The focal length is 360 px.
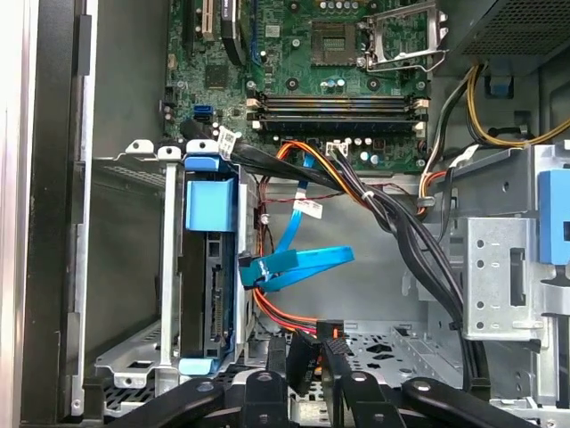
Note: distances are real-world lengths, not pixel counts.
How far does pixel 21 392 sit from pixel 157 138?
210mm

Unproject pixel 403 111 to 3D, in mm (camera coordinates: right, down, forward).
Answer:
(109, -96, 316)

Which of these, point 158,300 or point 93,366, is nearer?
point 93,366

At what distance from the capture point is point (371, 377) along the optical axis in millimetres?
113

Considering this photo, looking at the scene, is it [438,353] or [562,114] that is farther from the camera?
[562,114]

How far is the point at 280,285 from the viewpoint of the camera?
22.9 centimetres

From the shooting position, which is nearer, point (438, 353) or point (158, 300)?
point (438, 353)

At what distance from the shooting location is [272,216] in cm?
33.8

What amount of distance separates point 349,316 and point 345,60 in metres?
0.24

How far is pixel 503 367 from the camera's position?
19.5cm

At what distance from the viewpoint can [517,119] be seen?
327 mm

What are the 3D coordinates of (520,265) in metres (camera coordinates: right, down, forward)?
(0.118, 0.023, 0.173)

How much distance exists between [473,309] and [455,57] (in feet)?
0.75

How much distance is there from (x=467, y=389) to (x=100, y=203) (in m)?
0.24

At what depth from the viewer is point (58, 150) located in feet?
0.57

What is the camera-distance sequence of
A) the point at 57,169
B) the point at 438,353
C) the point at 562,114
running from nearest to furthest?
the point at 57,169 < the point at 438,353 < the point at 562,114

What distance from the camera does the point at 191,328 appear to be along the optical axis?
0.616 feet

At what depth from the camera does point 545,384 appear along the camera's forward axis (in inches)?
6.79

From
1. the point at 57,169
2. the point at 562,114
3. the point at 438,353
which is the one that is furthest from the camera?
the point at 562,114

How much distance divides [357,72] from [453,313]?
0.23 m

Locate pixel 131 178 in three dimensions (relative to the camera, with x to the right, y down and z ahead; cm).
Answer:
(-11.2, -2.9, 26.0)

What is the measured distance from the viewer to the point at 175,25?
13.20 inches

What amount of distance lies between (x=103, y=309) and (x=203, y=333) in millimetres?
79
